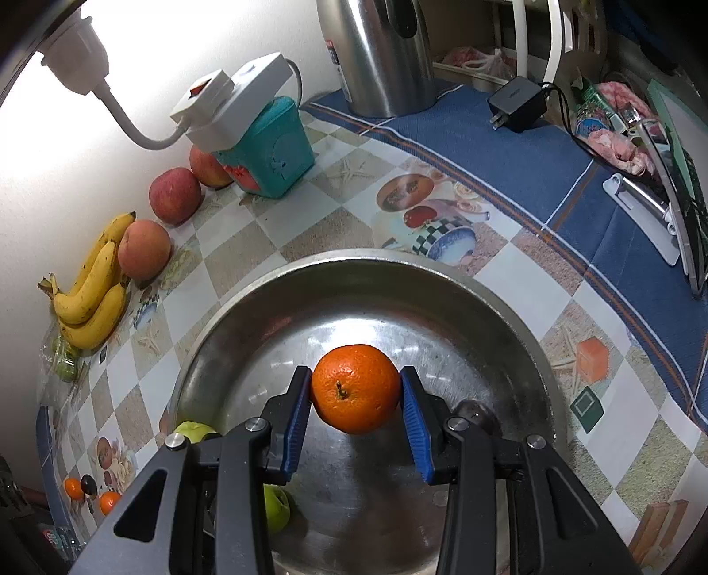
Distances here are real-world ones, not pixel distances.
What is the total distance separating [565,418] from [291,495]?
0.159 metres

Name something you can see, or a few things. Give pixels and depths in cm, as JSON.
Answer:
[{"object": "orange", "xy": [355, 388], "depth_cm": 10.3}]

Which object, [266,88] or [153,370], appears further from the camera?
[153,370]

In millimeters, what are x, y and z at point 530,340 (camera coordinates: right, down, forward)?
(86, 18, 110)

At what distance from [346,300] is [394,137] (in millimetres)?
199

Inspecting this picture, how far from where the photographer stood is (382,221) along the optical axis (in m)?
0.201

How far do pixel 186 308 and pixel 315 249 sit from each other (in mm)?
135

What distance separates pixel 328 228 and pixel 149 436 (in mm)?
251

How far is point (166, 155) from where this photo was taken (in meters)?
0.278

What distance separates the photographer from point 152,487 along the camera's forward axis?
0.046 metres

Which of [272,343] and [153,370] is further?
[153,370]

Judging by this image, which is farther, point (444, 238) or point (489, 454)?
point (444, 238)

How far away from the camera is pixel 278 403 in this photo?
0.302 ft

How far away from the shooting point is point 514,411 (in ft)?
0.382

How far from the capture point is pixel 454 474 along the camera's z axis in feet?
0.206

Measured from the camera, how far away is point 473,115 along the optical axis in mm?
244

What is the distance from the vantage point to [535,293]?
14.8 centimetres

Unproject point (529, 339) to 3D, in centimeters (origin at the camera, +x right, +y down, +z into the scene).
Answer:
(8.5, 1.7, 11.1)
